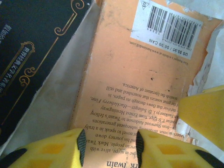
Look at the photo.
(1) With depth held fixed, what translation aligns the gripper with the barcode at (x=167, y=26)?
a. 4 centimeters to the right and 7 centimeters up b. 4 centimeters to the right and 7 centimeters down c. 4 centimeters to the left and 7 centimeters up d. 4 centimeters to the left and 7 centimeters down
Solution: a.
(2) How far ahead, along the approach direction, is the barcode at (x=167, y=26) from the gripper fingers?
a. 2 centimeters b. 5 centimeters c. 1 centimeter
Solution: b.
